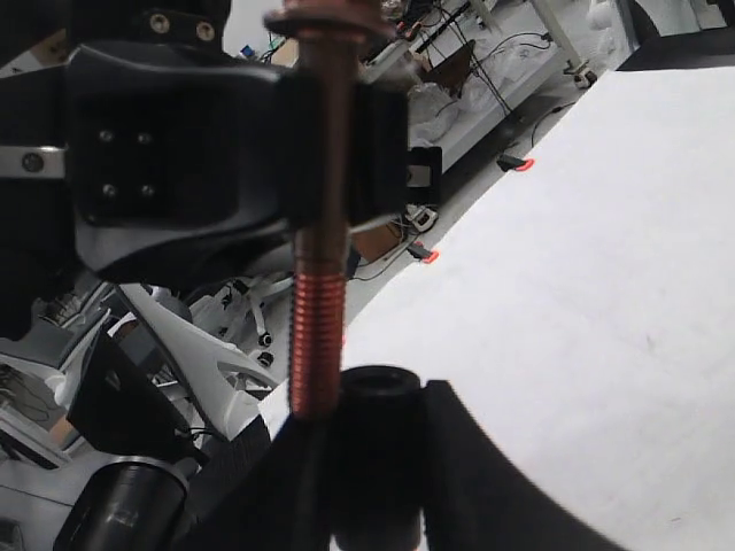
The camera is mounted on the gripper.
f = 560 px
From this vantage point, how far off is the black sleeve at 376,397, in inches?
3.8

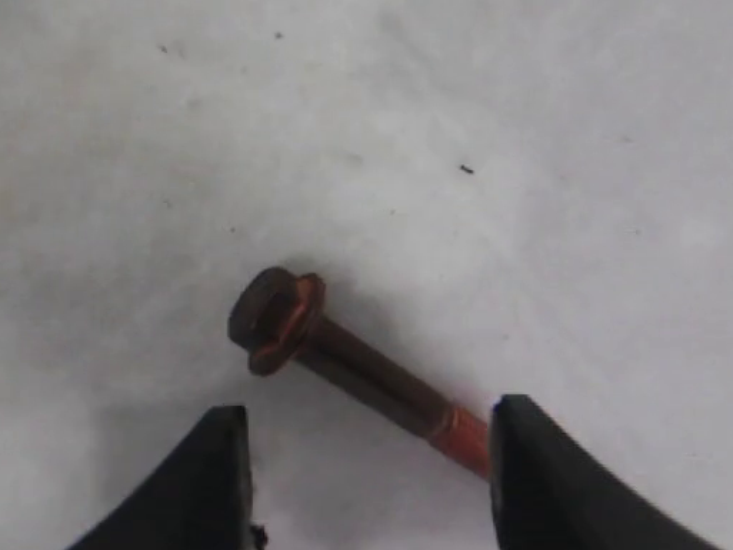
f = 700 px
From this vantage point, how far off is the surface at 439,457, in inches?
6.6

